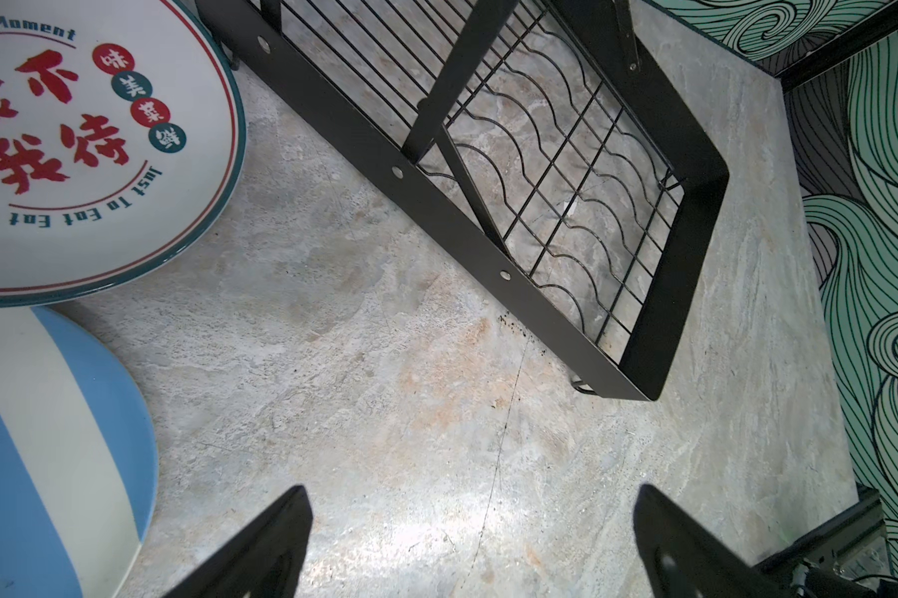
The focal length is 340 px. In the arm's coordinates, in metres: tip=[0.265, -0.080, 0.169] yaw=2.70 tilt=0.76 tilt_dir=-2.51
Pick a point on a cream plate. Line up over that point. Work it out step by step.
Cream plate: pixel (124, 127)
Spot straight below the gripper: (376, 424)
Offset right in the picture ~ -0.153 m
Offset up in the picture ~ 0.170 m
Picture right, in the arm's axes = (cos(yaw), sin(yaw)) = (cos(2.70), sin(2.70)) = (-0.904, 0.427)
Picture up, in the arm's axes = (-sin(yaw), cos(yaw)) = (-0.427, -0.904)
Move = offset right * picture right + offset up * picture up = -0.153 * (-0.904, 0.427) + 0.170 * (-0.427, -0.904) = (0.066, -0.219) m
Goal = tip + move = (0.265, -0.080) + (0.066, -0.219) = (0.331, -0.299) m
Length of the move = sqrt(0.066**2 + (-0.219)**2) = 0.229 m
Already lined up (within 0.02 m)? 0.229 >= 0.02, so no
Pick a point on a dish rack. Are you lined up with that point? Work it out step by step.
Dish rack: pixel (507, 113)
Spot straight below the gripper: (376, 424)
Offset right in the picture ~ 0.109 m
Offset up in the picture ~ 0.263 m
Picture right, in the arm's axes = (cos(yaw), sin(yaw)) = (cos(2.70), sin(2.70)) = (-0.904, 0.427)
Picture up, in the arm's axes = (-sin(yaw), cos(yaw)) = (-0.427, -0.904)
Move = offset right * picture right + offset up * picture up = 0.109 * (-0.904, 0.427) + 0.263 * (-0.427, -0.904) = (-0.211, -0.191) m
Goal = tip + move = (0.265, -0.080) + (-0.211, -0.191) = (0.054, -0.271) m
Length of the move = sqrt((-0.211)**2 + (-0.191)**2) = 0.285 m
Lined up (within 0.02 m)? 0.285 >= 0.02, so no
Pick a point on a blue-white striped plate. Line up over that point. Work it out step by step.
Blue-white striped plate: pixel (78, 441)
Spot straight below the gripper: (376, 424)
Offset right in the picture ~ -0.154 m
Offset up in the picture ~ 0.002 m
Picture right, in the arm's axes = (cos(yaw), sin(yaw)) = (cos(2.70), sin(2.70)) = (-0.904, 0.427)
Picture up, in the arm's axes = (-sin(yaw), cos(yaw)) = (-0.427, -0.904)
Move = offset right * picture right + offset up * picture up = -0.154 * (-0.904, 0.427) + 0.002 * (-0.427, -0.904) = (0.138, -0.068) m
Goal = tip + move = (0.265, -0.080) + (0.138, -0.068) = (0.403, -0.148) m
Length of the move = sqrt(0.138**2 + (-0.068)**2) = 0.154 m
Already lined up (within 0.02 m)? 0.154 >= 0.02, so no
